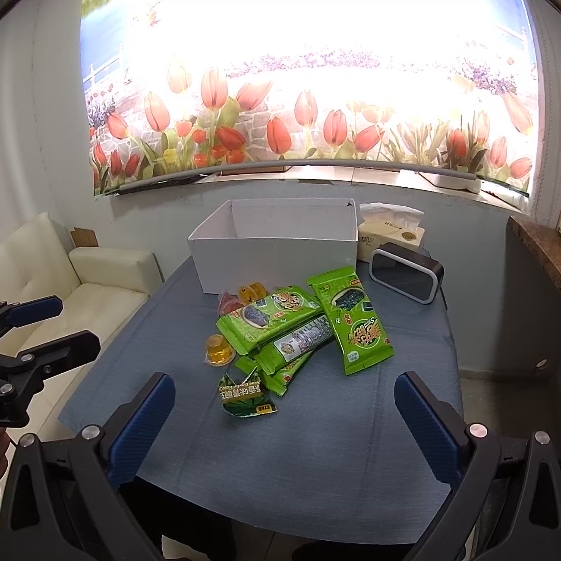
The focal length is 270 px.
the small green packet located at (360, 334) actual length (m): 0.148
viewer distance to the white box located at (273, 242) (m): 0.404
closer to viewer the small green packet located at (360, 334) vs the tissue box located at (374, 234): small green packet
